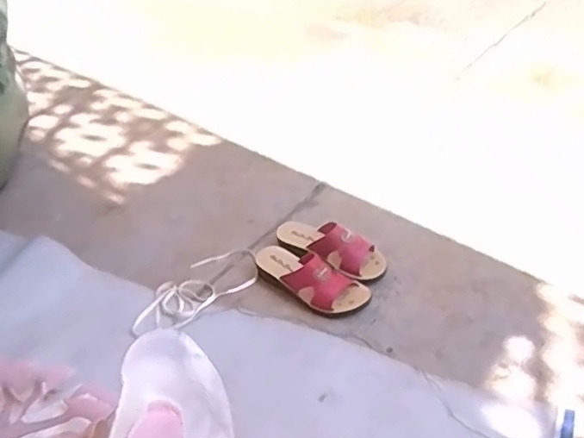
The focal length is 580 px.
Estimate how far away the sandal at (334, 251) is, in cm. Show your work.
Edge pixels: (280, 224), (386, 270)
Actual span ≈ 21.9 cm
Span in the image = √((386 - 280)² + (270 - 224)²) = 116 px
Depth = focal length × actual span / span in the image = 580 × 21.9 / 116 = 109.5 cm
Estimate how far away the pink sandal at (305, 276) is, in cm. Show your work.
Edge pixels: (262, 249), (358, 310)
Actual span ≈ 20.4 cm
Span in the image = √((358 - 262)² + (310 - 249)²) = 114 px
Depth = focal length × actual span / span in the image = 580 × 20.4 / 114 = 103.8 cm
